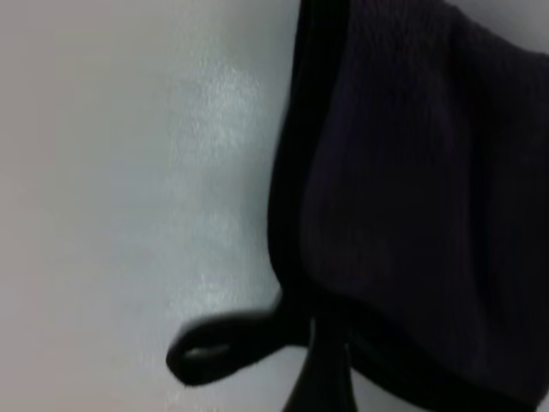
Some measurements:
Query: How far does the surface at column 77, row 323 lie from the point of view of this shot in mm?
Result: 186 mm
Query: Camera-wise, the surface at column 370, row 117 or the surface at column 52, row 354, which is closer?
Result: The surface at column 370, row 117
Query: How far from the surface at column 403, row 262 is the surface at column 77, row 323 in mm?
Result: 115 mm
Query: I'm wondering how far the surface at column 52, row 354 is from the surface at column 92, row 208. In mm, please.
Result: 56 mm
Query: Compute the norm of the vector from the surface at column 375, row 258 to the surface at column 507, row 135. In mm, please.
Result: 55 mm
